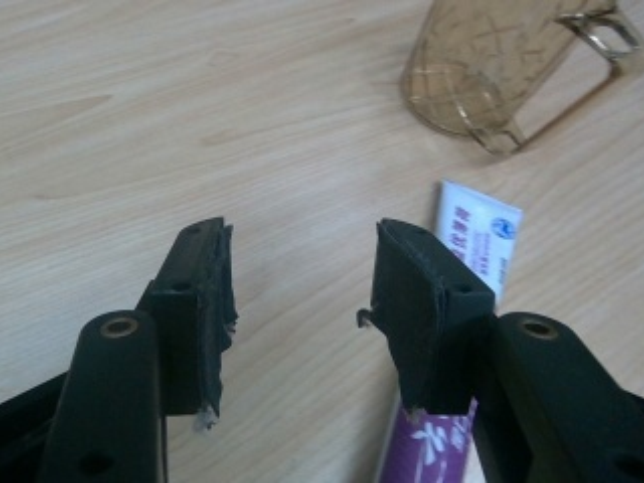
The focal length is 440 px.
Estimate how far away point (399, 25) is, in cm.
30.9
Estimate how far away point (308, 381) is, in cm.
19.2
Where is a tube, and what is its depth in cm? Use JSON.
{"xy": [473, 236], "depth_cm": 21.9}
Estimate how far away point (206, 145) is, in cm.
24.5
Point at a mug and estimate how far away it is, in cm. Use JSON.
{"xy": [500, 69], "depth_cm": 23.3}
